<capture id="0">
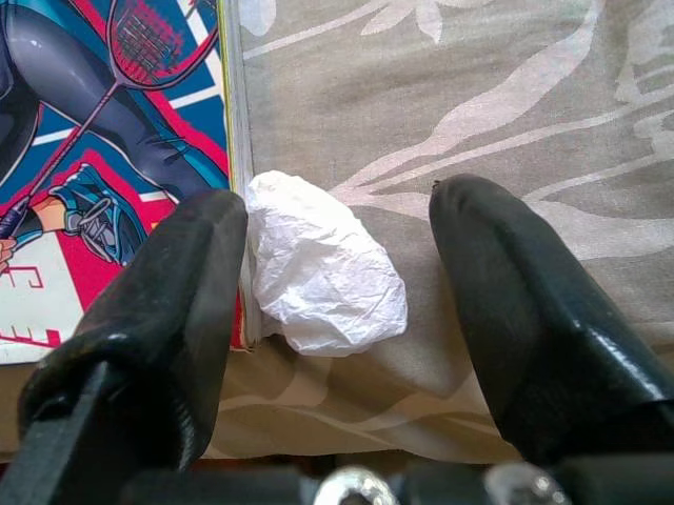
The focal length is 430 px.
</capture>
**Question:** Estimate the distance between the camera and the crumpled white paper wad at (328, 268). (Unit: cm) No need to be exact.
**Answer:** 10 centimeters

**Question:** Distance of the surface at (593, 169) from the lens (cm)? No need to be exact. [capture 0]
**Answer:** 10 centimeters

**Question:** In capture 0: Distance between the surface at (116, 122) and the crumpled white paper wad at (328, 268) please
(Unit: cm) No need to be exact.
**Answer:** 8 centimeters

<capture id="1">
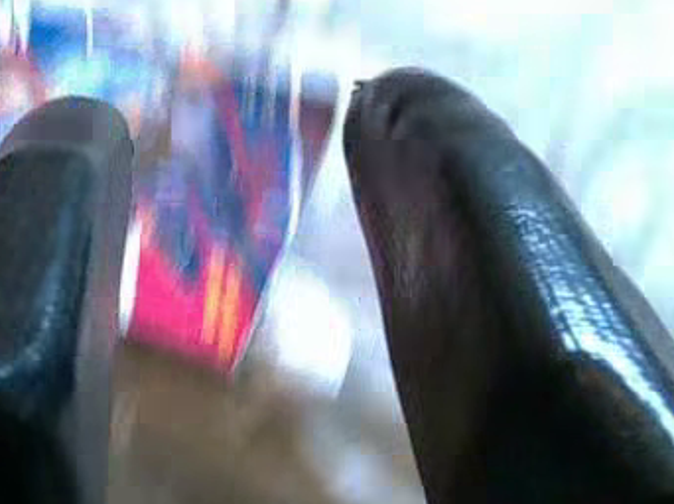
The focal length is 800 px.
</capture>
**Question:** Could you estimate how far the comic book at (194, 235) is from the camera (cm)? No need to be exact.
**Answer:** 36 centimeters

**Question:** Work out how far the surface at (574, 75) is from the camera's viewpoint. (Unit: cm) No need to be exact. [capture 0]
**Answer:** 11 centimeters

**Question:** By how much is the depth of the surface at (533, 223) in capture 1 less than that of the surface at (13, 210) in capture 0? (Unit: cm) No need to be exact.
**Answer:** 6 centimeters

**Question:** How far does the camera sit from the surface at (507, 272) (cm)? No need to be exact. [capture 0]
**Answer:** 6 centimeters

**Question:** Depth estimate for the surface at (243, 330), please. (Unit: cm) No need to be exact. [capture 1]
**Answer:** 34 centimeters

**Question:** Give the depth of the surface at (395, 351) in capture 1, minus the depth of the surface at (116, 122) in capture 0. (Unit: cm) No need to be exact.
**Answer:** -3 centimeters

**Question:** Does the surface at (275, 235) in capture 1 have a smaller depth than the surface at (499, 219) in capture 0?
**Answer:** no

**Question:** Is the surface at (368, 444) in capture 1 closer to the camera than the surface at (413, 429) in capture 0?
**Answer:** no

